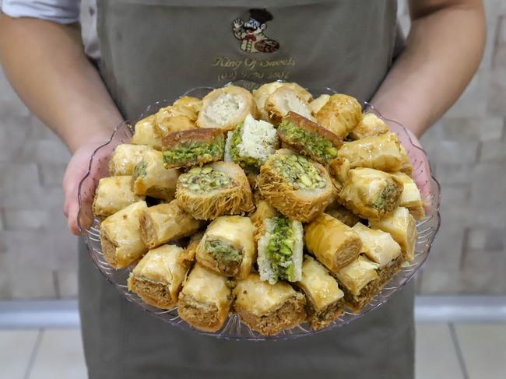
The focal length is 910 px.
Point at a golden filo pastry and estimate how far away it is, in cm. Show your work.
Position in the image: (214, 191)
Edge pixels: (176, 191), (251, 191)
Size in pixels = 251 − 176 = 75 px
Real size ≈ 6.3 cm
Distance from the camera = focal length × real size ÷ size in pixels = 910 × 6.3 ÷ 75 = 76.4 cm
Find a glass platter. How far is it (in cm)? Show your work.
Position in the image: (233, 321)
Edge pixels: (78, 225), (436, 231)
Size in pixels = √((436 − 78)² + (231 − 225)²) = 358 px
Real size ≈ 33.0 cm
Distance from the camera = focal length × real size ÷ size in pixels = 910 × 33.0 ÷ 358 = 83.9 cm
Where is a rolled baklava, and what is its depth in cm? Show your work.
Position in the image: (295, 185)
Edge pixels: (263, 165), (326, 206)
Size in pixels = √((326 − 263)² + (206 − 165)²) = 75 px
Real size ≈ 6.3 cm
Distance from the camera = focal length × real size ÷ size in pixels = 910 × 6.3 ÷ 75 = 76.4 cm
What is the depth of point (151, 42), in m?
0.90
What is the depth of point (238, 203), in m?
0.77
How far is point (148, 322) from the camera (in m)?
1.00
